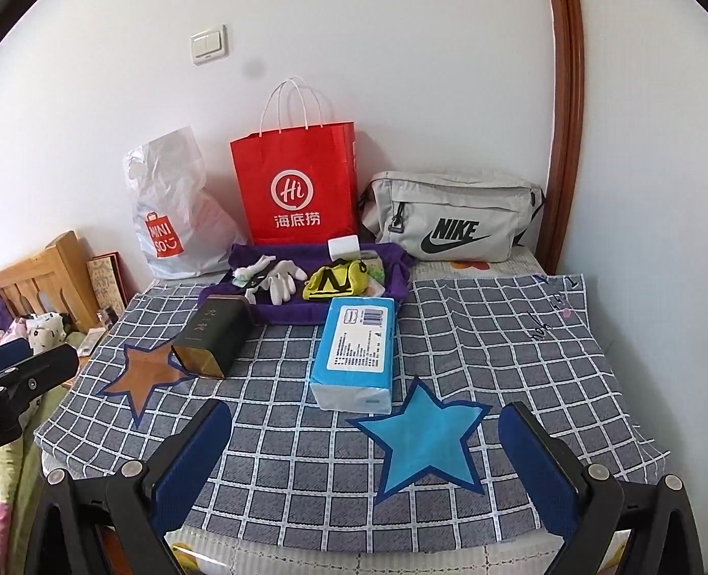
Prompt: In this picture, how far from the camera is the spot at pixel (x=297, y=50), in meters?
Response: approx. 0.530 meters

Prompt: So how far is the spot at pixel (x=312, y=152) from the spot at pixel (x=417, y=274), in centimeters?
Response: approx. 30.5 centimeters

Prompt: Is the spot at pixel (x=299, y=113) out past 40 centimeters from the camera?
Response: yes

